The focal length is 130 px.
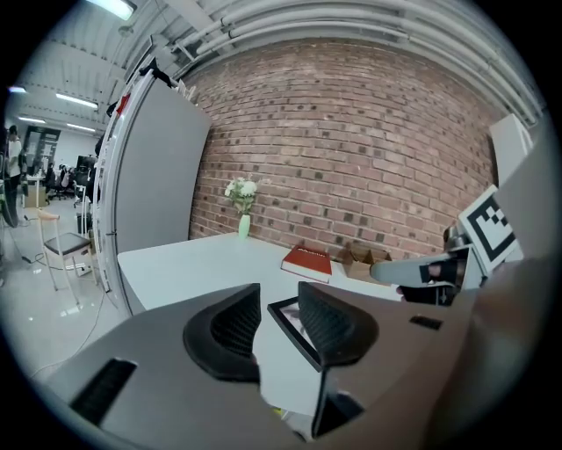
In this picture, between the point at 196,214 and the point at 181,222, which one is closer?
the point at 181,222

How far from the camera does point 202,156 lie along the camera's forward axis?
85.9 centimetres

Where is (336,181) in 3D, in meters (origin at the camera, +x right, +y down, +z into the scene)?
(0.280, -0.196, 0.600)

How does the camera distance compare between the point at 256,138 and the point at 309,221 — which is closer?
the point at 309,221

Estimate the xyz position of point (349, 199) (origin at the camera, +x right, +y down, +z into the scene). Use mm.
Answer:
(339, -109, 585)

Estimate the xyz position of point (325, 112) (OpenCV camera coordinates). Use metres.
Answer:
(0.255, -0.601, 0.587)

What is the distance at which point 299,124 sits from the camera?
0.64 meters

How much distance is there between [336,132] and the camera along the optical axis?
1.902ft

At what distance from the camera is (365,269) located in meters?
0.43

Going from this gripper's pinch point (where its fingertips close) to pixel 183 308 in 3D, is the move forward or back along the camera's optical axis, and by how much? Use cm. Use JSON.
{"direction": "back", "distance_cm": 5.7}

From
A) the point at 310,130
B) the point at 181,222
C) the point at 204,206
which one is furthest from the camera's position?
the point at 204,206

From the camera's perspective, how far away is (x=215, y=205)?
82.7 centimetres

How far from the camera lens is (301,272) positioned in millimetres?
415

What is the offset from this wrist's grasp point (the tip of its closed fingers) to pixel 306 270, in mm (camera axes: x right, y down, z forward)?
(79, 104, 301)

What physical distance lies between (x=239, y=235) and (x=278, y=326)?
538mm

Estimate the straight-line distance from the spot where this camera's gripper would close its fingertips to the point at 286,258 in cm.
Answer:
34.7

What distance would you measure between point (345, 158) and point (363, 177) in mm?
131

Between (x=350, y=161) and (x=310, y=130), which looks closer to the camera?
(x=350, y=161)

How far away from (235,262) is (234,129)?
0.85 meters

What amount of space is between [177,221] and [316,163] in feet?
2.97

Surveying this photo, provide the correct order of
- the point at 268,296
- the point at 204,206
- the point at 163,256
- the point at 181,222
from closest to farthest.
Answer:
1. the point at 268,296
2. the point at 163,256
3. the point at 181,222
4. the point at 204,206

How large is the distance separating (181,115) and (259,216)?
0.77m

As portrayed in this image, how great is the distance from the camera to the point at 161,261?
280mm

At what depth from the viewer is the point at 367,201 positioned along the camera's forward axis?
55.9cm

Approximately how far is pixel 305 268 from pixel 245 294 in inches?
14.43

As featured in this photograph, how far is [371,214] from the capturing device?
55.5 centimetres

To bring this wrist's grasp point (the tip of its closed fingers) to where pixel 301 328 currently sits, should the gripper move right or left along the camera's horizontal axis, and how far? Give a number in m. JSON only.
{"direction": "right", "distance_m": 0.031}
